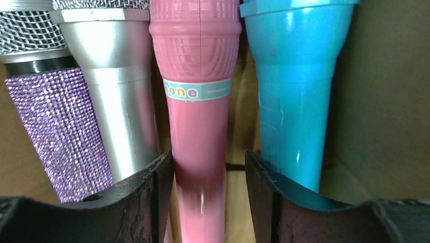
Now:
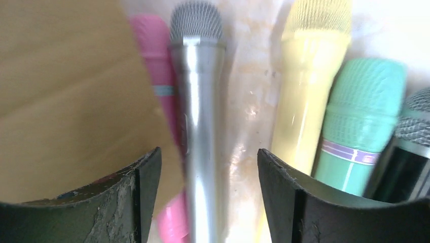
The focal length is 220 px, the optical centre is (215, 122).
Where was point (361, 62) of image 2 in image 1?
out of view
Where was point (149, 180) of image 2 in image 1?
on the gripper
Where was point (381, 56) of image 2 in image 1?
out of view
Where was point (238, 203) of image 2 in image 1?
out of view
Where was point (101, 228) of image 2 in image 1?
on the gripper
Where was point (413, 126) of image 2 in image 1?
out of view
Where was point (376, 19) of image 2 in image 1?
out of view
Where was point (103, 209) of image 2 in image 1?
on the gripper
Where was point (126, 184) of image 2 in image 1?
on the gripper
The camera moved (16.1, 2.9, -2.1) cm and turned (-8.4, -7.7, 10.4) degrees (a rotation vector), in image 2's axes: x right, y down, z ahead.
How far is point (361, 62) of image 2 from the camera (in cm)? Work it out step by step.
Same point in image 1: out of view, so can't triangulate
Estimated depth: about 14.2 cm
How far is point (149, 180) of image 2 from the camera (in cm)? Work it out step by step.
Same point in image 1: it moves with the camera, so can't triangulate
Estimated depth: about 11.8 cm
